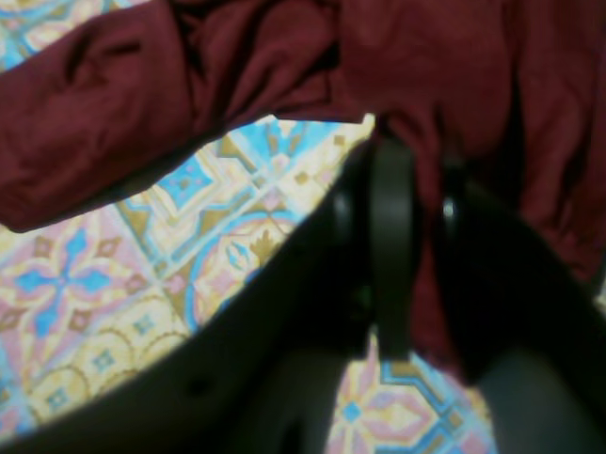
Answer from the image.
<question>From the camera, how far is the spot at pixel (x=356, y=441)?</question>
<answer>10 inches.</answer>
<question>Which one is farther, camera-wise: the spot at pixel (x=574, y=371) or the spot at pixel (x=561, y=90)?</question>
<answer>The spot at pixel (x=561, y=90).</answer>
<question>Give the depth of the spot at pixel (x=592, y=362) relative to the camera.</question>
<answer>2 inches.</answer>
<question>Now find how far the spot at pixel (x=574, y=371) is from the spot at pixel (x=192, y=183).</question>
<answer>12 inches.</answer>
<question>Measure the straight-line distance from the spot at pixel (x=561, y=90) to the spot at pixel (x=221, y=369).</question>
<answer>11 inches.</answer>
<question>Now determine: the spot at pixel (x=192, y=183) or the spot at pixel (x=538, y=368), which is farther from the camera?</question>
<answer>The spot at pixel (x=192, y=183).</answer>
